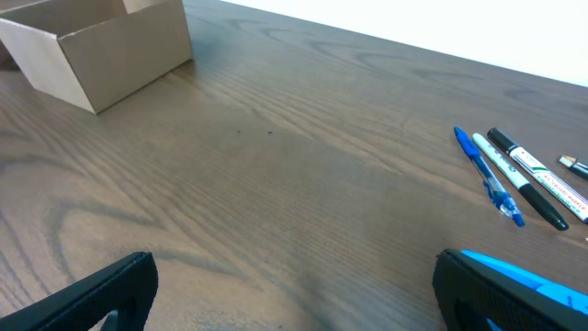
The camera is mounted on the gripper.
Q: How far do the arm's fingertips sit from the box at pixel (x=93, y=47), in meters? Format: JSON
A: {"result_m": 0.381}
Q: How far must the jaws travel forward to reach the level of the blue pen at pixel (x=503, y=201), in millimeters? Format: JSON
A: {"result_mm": 175}
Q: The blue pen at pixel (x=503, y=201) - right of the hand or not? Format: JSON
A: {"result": true}
